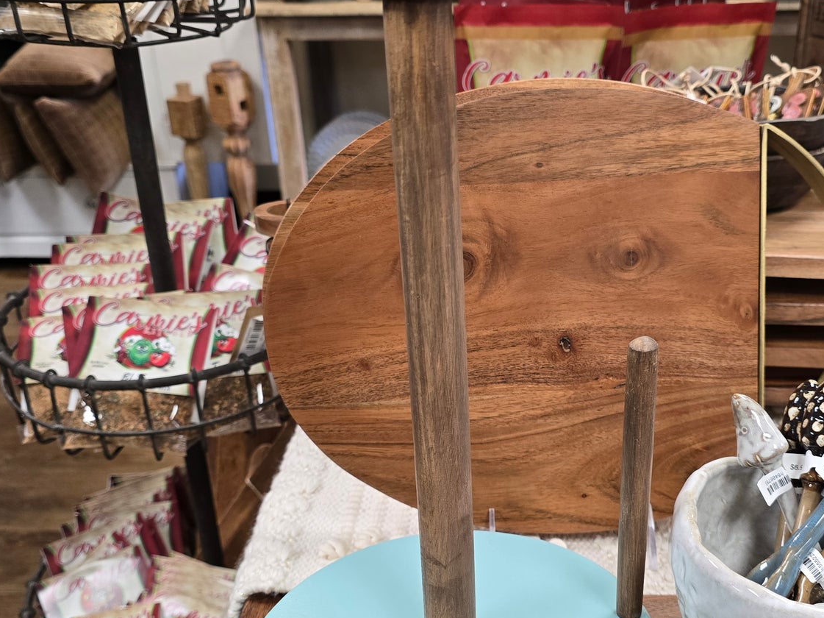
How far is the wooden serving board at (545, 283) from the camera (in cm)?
56.8
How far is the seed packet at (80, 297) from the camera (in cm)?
89.3
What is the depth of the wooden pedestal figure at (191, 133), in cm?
216.6
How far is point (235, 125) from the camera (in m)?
2.10
